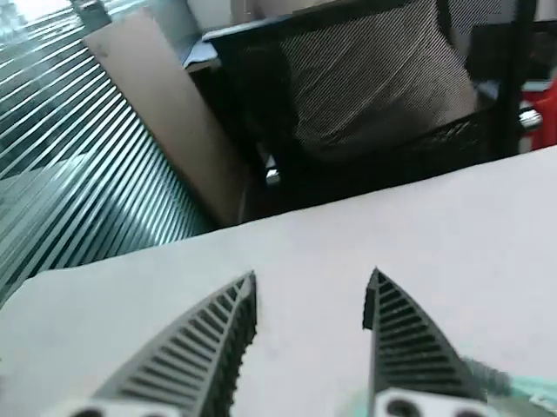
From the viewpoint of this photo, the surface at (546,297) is 29.2 cm away.
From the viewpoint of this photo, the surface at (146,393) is 8.4 cm away.
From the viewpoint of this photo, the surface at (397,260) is 35.1 cm away.
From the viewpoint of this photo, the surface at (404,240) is 36.4 cm away.
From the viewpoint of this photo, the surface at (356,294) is 33.9 cm away.
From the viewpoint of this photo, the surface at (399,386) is 9.6 cm away.
